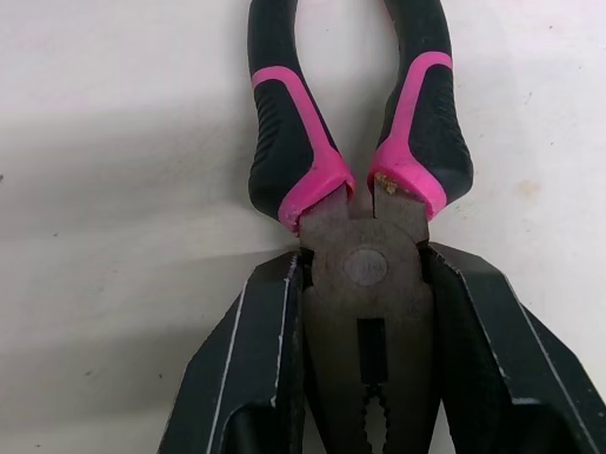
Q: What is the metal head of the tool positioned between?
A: The two black gripper fingers
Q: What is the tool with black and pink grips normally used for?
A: It is used for gripping, bending and cutting things such as wire.
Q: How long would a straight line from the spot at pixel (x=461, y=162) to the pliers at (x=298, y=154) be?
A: about 0.03 m
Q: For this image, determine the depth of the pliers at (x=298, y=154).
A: about 0.10 m
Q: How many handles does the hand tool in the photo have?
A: Two
